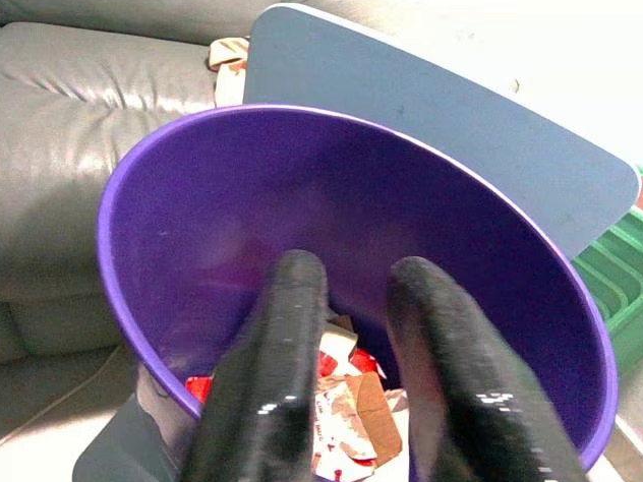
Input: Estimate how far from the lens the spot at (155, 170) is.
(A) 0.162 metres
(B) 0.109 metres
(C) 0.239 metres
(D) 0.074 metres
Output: C
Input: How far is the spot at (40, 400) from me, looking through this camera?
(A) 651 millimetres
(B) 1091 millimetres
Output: A
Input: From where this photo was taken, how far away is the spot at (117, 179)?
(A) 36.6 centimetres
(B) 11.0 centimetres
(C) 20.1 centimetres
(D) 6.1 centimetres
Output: C
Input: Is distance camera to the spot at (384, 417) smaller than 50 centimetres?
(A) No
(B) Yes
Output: B
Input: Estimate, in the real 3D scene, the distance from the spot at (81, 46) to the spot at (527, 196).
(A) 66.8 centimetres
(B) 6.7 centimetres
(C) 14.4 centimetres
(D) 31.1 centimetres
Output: A
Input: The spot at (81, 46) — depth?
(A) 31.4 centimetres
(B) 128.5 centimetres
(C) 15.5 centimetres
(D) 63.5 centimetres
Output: D
